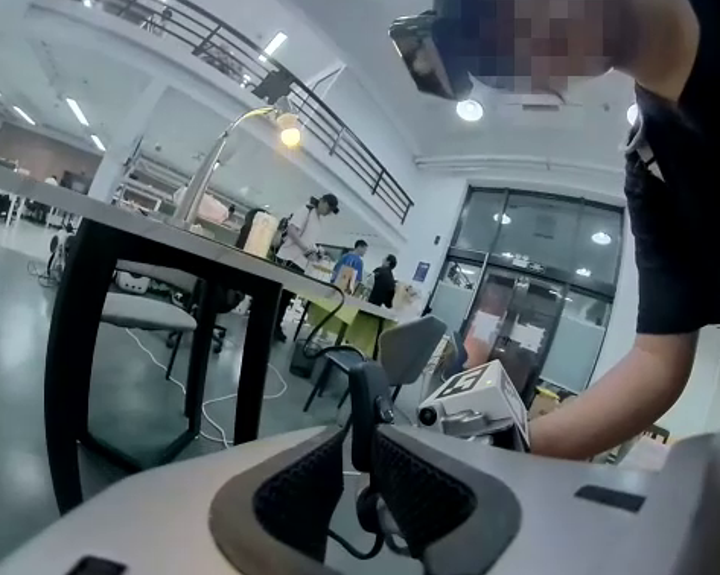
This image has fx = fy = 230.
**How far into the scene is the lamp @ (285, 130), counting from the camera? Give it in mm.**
531 millimeters

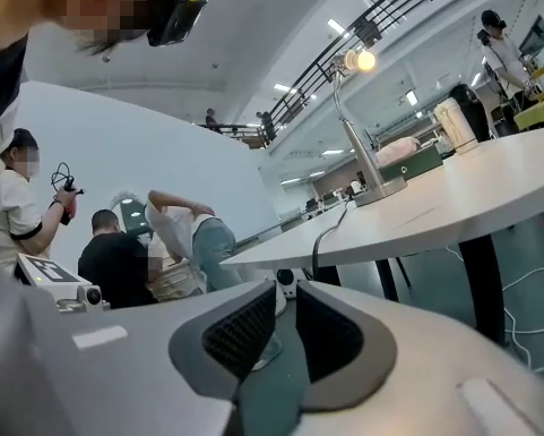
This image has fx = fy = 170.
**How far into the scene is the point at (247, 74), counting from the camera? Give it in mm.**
4129 millimeters

